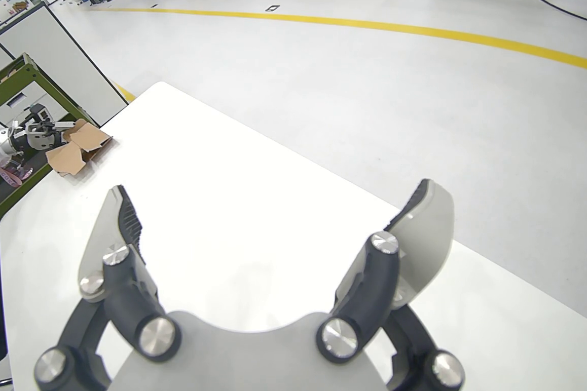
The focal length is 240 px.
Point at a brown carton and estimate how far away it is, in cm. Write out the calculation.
Location: (68, 158)
Edges: (54, 169), (95, 127)
Apparent size = sqrt((95 - 54)**2 + (169 - 127)**2) = 59 px
Actual size ~ 14.1 cm
Depth = focal length * actual size / apparent size = 240 * 14.1 / 59 = 57.4 cm
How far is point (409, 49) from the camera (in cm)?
144.4
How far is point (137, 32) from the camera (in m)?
2.679
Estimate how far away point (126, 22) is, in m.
2.964
